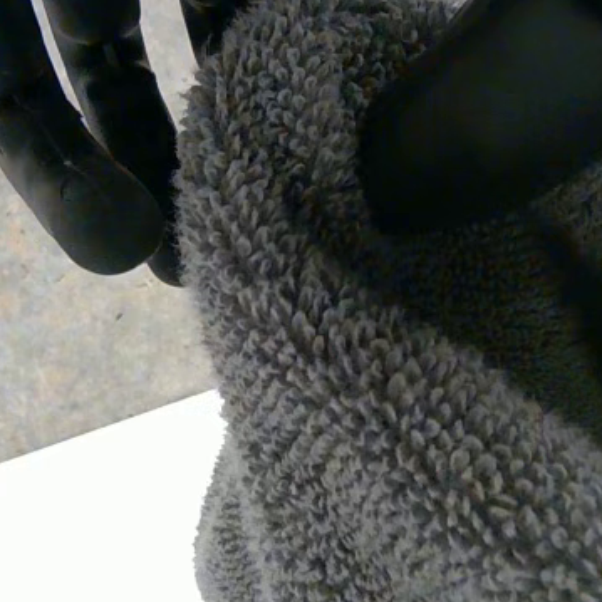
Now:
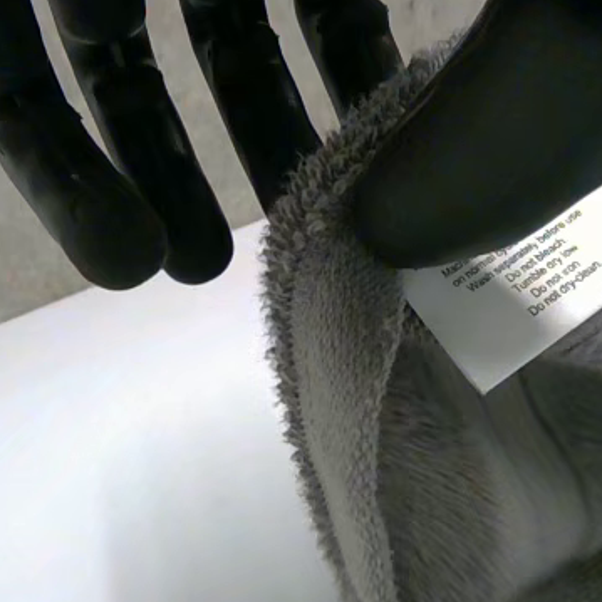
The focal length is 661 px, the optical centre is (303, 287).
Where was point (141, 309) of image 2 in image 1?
[99, 464]
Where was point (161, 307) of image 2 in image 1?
[119, 462]
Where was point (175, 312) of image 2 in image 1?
[130, 467]
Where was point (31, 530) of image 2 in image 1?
out of view
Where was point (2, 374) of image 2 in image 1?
out of view
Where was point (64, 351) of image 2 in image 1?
[9, 505]
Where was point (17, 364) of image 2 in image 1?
out of view
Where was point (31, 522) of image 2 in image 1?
out of view
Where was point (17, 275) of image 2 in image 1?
out of view
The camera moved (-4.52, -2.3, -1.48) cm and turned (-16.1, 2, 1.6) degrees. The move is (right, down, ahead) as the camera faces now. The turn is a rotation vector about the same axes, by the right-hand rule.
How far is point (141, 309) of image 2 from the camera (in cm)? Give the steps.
In image 1: (99, 464)
Lens distortion: small
Corrected for the turn = (99, 464) rotated by (16.1, -2, -1.6) degrees = (83, 281)
Disparity in x = 83 - 141 = -58 px
Pixels from centre = 83 - 303 = -220 px
Depth = (focal length * move right - pixels from centre * move ahead) / disparity = (661 * (-4.52) - (-220) * (-1.48)) / (-58) = (-2987.72 - 325.6) / (-58) = -3313.32 / (-58) = 57.1 cm
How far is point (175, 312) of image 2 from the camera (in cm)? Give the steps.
In image 1: (130, 467)
Lens distortion: small
Corrected for the turn = (130, 467) rotated by (16.1, -2, -1.6) degrees = (114, 283)
Disparity in x = 114 - 175 = -61 px
Pixels from centre = 114 - 303 = -189 px
Depth = (focal length * move right - pixels from centre * move ahead) / disparity = (661 * (-4.52) - (-189) * (-1.48)) / (-61) = (-2987.72 - 279.72) / (-61) = -3267.44 / (-61) = 53.6 cm
